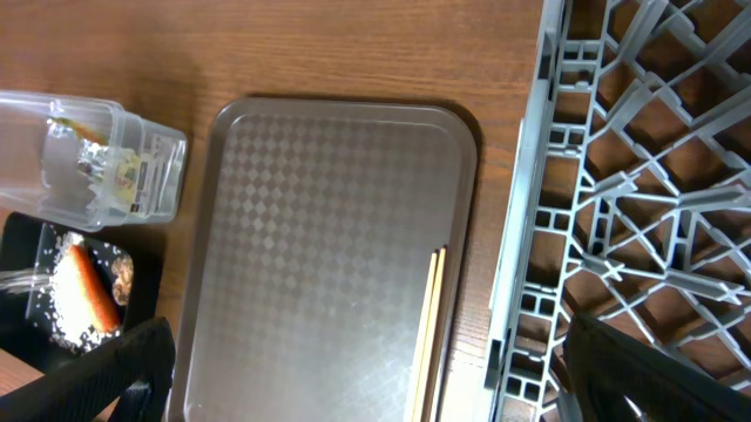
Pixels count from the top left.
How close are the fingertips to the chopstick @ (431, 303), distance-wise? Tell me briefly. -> The straight-line distance between the gripper tips and the chopstick @ (431, 303) is 252 mm.
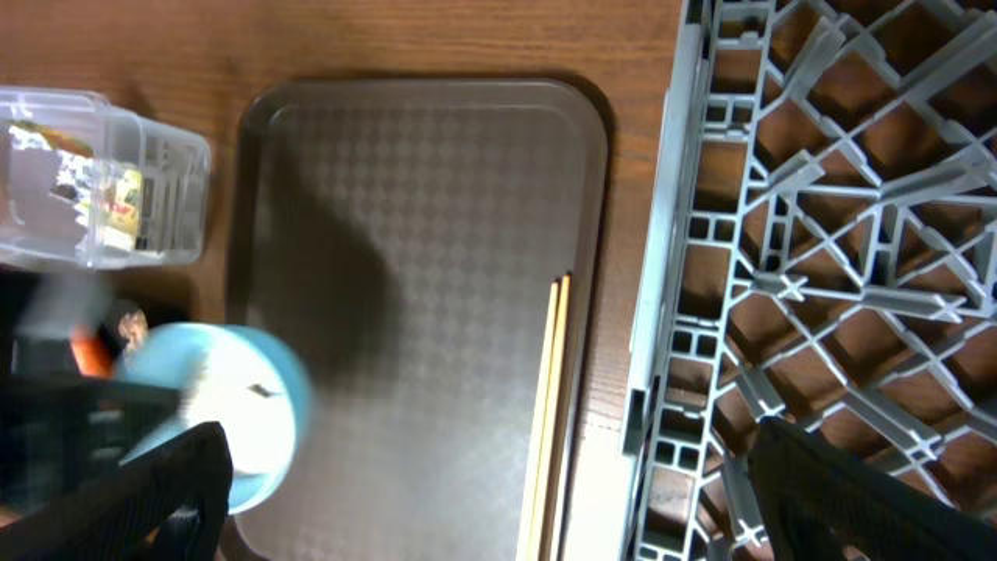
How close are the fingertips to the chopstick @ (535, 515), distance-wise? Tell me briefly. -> The straight-line distance between the gripper tips and the chopstick @ (535, 515) is 276 mm.
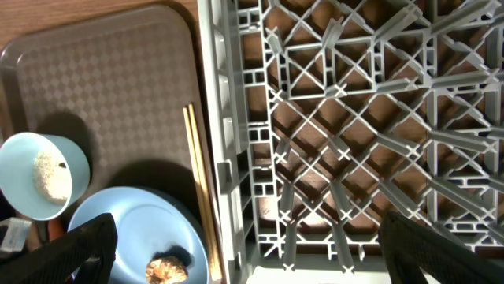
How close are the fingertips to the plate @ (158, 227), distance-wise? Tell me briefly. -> The straight-line distance between the gripper tips and the plate @ (158, 227) is 309 mm.
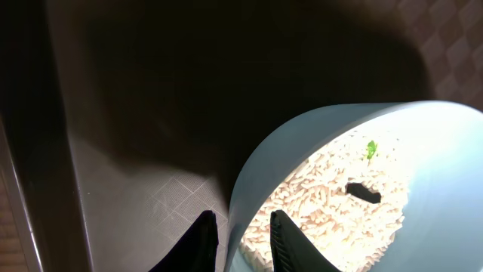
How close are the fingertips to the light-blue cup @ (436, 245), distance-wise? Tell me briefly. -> The straight-line distance between the gripper tips and the light-blue cup @ (436, 245) is 99 mm.
